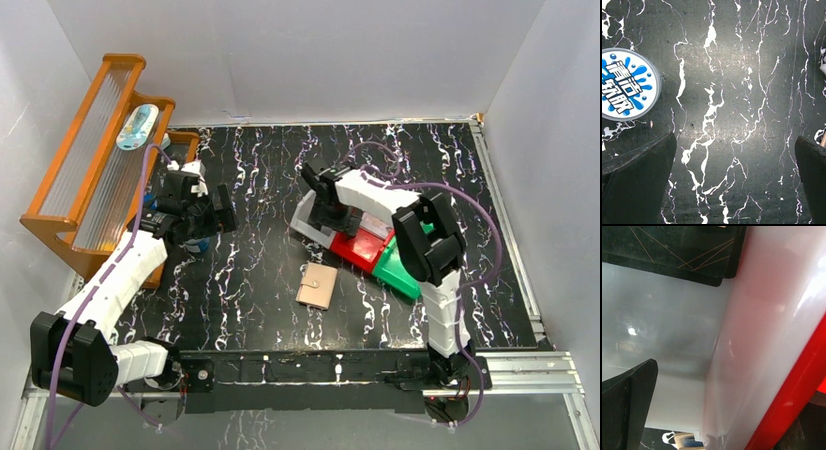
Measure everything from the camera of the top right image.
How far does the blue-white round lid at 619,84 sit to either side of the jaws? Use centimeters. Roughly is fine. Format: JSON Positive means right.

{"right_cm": -10}

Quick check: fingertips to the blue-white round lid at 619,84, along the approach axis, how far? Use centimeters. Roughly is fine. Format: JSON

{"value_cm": 5}

